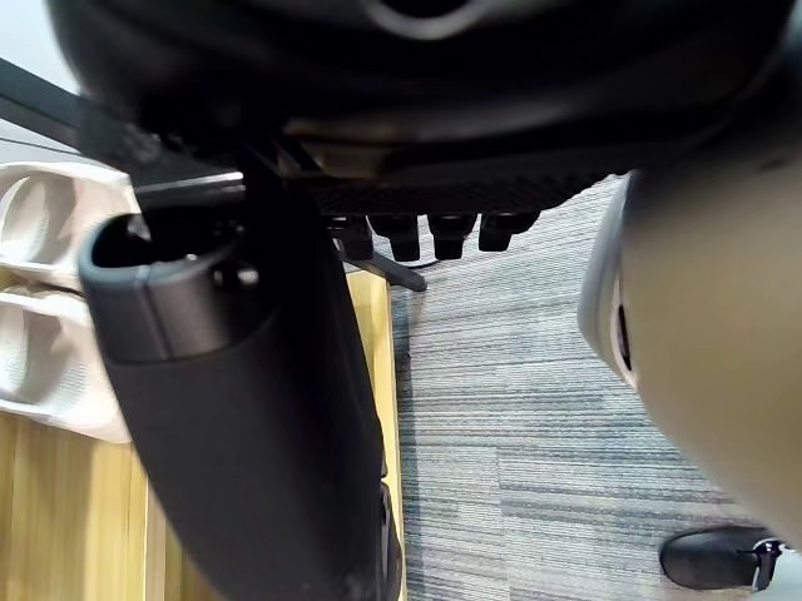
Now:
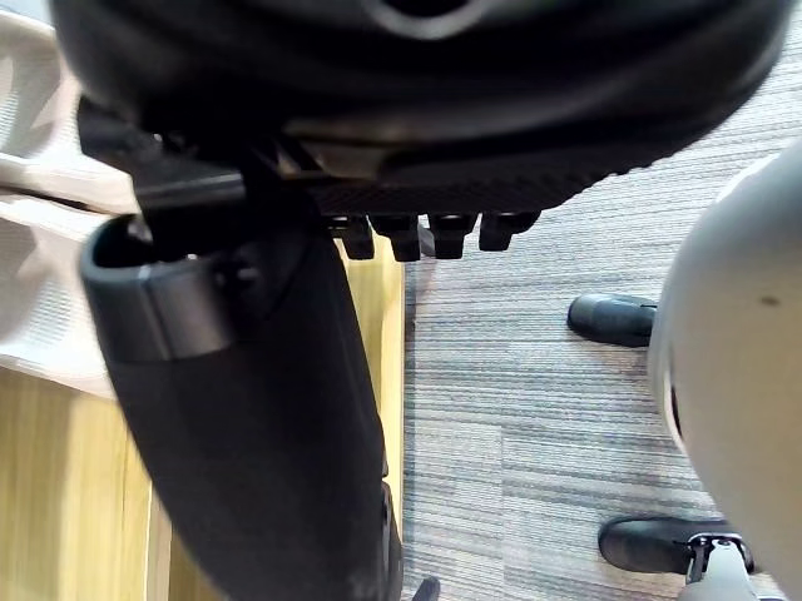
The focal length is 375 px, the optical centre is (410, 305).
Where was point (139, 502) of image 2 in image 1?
[139, 525]
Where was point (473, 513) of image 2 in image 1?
[476, 536]
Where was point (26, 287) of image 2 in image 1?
[56, 361]
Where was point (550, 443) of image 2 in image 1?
[542, 462]
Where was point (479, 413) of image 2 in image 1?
[474, 436]
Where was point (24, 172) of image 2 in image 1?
[51, 275]
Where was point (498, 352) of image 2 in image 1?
[486, 375]
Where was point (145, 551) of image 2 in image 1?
[148, 564]
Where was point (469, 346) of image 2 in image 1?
[459, 372]
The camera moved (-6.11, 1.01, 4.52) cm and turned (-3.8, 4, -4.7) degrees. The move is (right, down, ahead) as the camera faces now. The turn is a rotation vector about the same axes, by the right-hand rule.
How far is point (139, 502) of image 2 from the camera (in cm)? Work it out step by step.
Match in image 1: (139, 525)
Lens distortion: small
Corrected for the turn = (139, 525) rotated by (3.8, -4, 4.7) degrees = (91, 480)
Shift in x = 91 - 139 = -48 px
Pixels from centre = 91 - 410 = -319 px
Depth = (focal length * move right - pixels from centre * move ahead) / shift = (375 * (-6.11) - (-319) * 4.52) / (-48) = (-2291.25 - (-1441.88)) / (-48) = -849.37 / (-48) = 17.7 cm
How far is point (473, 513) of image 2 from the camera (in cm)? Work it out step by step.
Match in image 1: (476, 536)
Lens distortion: small
Corrected for the turn = (476, 536) rotated by (3.8, -4, 4.7) degrees = (430, 505)
Shift in x = 430 - 473 = -43 px
Pixels from centre = 430 - 410 = 20 px
Depth = (focal length * move right - pixels from centre * move ahead) / shift = (375 * (-6.11) - 20 * 4.52) / (-43) = (-2291.25 - 90.4) / (-43) = -2381.65 / (-43) = 55.4 cm
